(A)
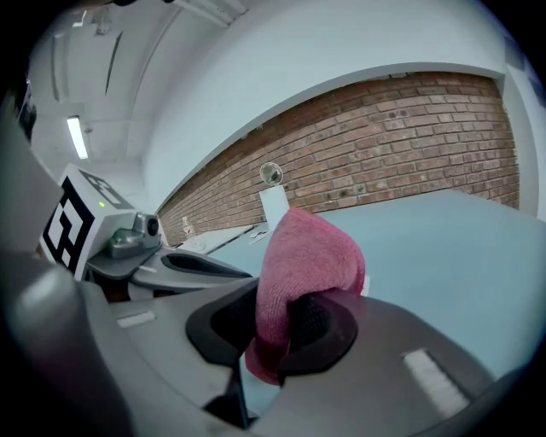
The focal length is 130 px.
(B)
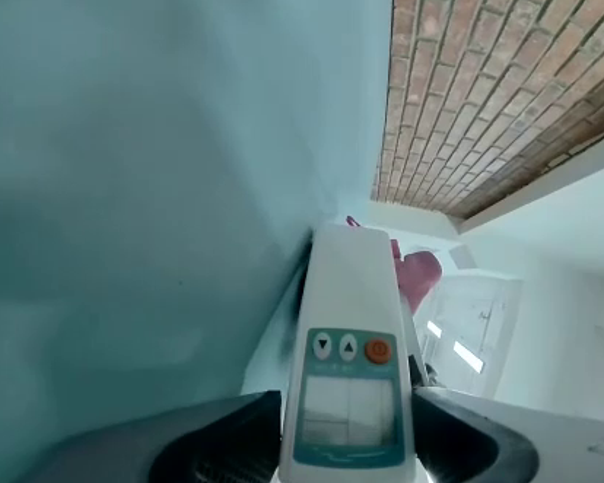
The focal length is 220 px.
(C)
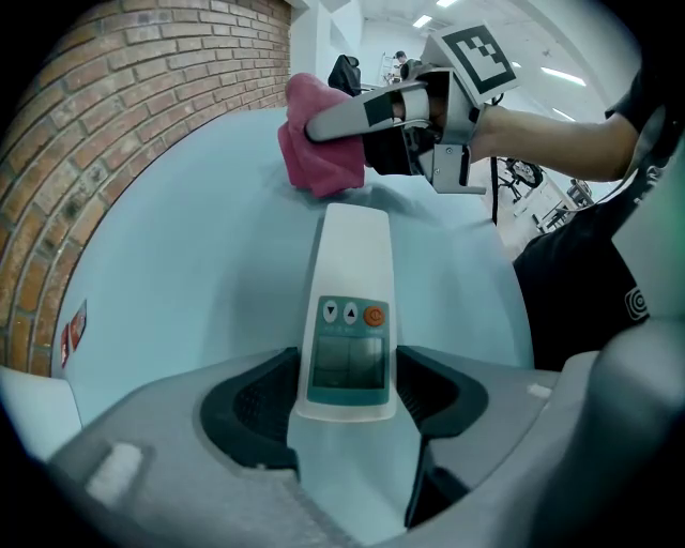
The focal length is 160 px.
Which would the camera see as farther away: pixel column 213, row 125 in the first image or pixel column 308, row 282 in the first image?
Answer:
pixel column 213, row 125 in the first image
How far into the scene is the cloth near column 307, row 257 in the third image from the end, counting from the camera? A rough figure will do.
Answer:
approx. 9 cm
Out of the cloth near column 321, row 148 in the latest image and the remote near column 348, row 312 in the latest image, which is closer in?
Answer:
the remote
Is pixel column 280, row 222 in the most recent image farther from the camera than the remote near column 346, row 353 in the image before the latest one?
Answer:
yes
